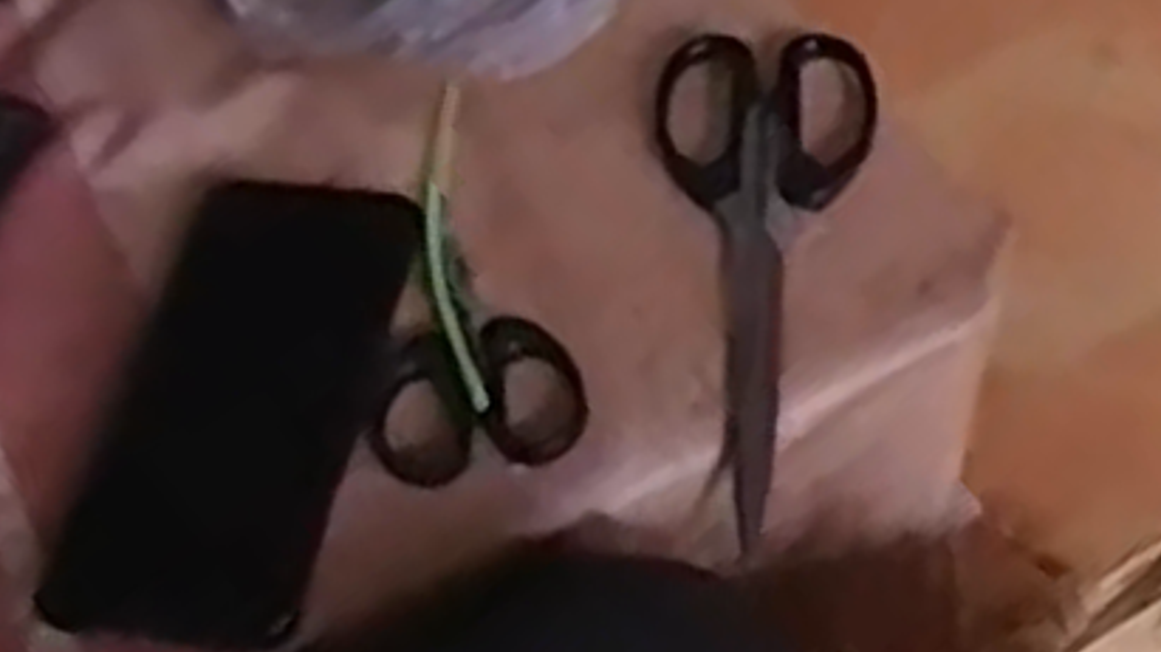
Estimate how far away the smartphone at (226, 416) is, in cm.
63.0
